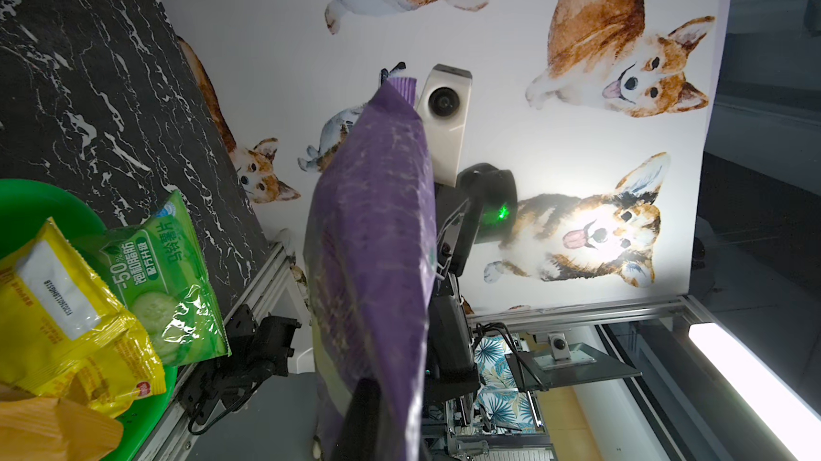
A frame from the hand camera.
- measured fingertip distance to the yellow chips bag seen at (36, 327) (centimetres): 25.4
